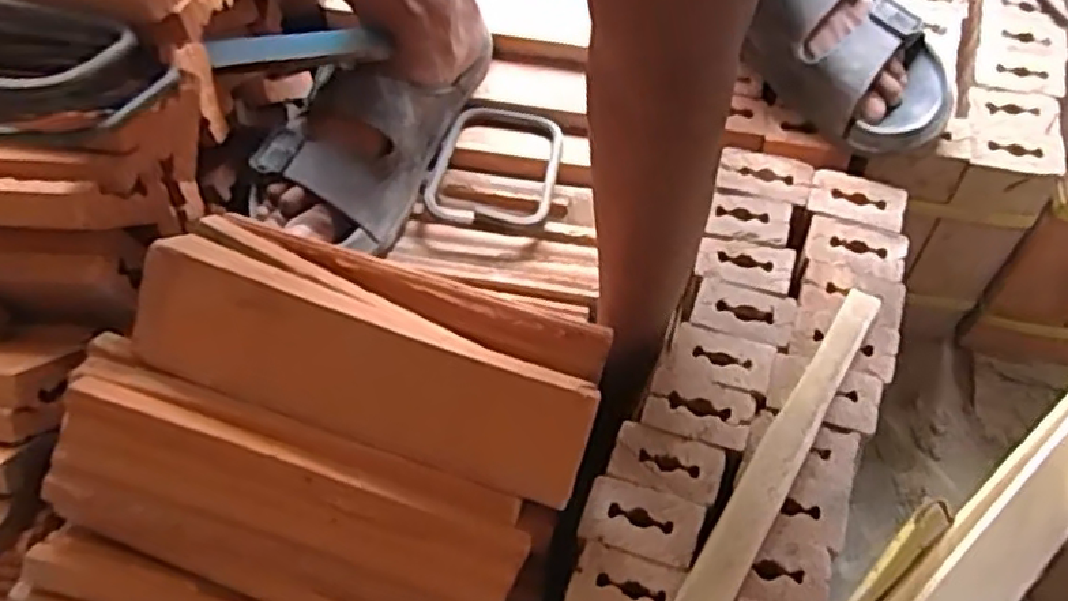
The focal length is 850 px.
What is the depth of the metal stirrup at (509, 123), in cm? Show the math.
Opposite edges: (429, 172), (560, 171)
Physical span ≈ 9.6 cm
Span in pixels = √((560 − 429)² + (172 − 171)²) = 131 px
Depth = focal length × physical span ÷ span in pixels = 850 × 9.6 ÷ 131 = 62.3 cm
